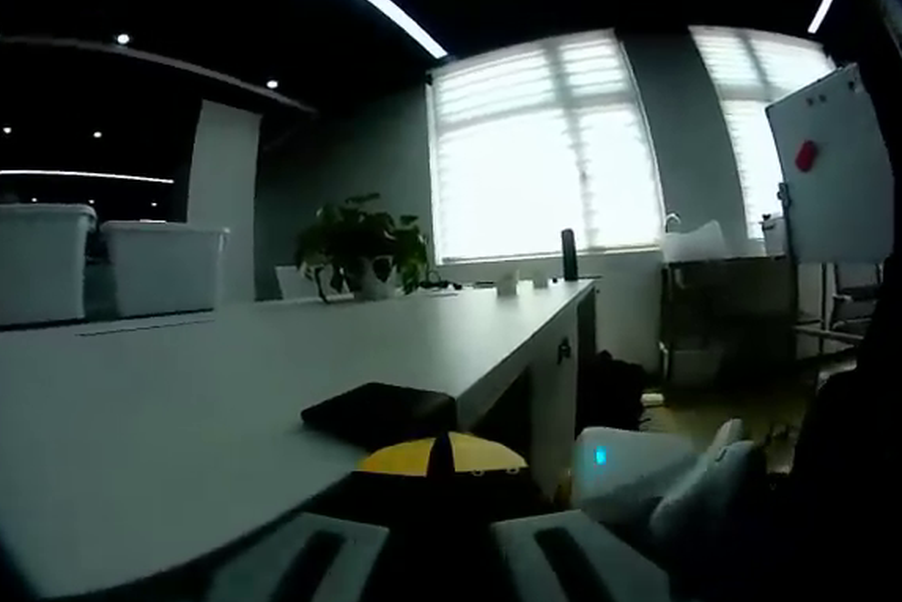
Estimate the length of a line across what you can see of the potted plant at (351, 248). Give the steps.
True size ≈ 39.8 cm
Endpoints: (294, 257), (423, 239)
Size in the image = √((423 - 294)² + (257 - 239)²) = 130 px
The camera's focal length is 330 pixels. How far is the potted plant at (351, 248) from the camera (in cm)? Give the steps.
Depth = focal length × true size / size in the image = 330 × 39.8 / 130 = 101.0 cm
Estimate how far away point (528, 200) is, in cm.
230.0
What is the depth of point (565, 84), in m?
2.111
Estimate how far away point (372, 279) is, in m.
0.935
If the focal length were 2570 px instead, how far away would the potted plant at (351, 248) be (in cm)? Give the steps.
Depth = focal length × true size / size in the image = 2570 × 39.8 / 130 = 786.8 cm
